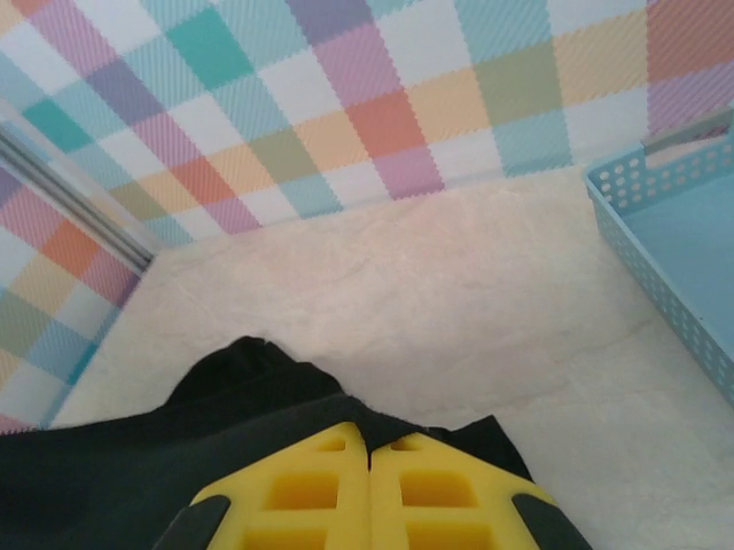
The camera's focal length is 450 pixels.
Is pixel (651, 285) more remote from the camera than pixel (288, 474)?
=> Yep.
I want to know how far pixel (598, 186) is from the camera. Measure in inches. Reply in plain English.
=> Measured from the camera, pixel (598, 186) is 18.1 inches away.
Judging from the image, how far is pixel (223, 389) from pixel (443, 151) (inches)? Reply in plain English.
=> A string stretched from pixel (223, 389) to pixel (443, 151) would measure 17.3 inches.
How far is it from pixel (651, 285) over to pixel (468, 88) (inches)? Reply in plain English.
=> The estimated distance from pixel (468, 88) to pixel (651, 285) is 12.2 inches.
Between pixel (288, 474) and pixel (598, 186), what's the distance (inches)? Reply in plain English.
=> Between pixel (288, 474) and pixel (598, 186), the distance is 19.0 inches.
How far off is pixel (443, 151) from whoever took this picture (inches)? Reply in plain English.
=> Measured from the camera, pixel (443, 151) is 24.8 inches away.
